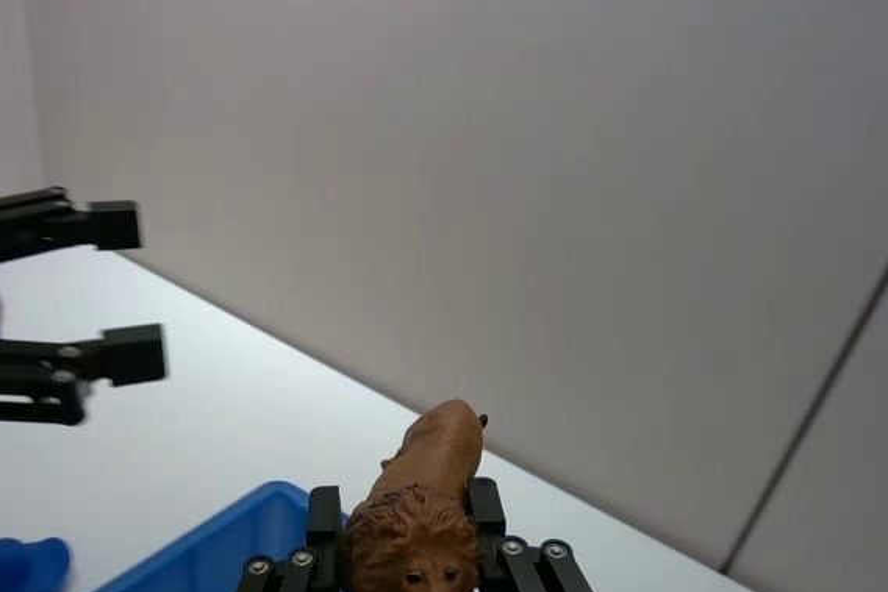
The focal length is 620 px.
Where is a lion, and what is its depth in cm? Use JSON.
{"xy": [411, 522], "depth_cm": 14.1}
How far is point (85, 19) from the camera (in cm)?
73.8
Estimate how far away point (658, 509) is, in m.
0.479
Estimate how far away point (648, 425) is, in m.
0.465
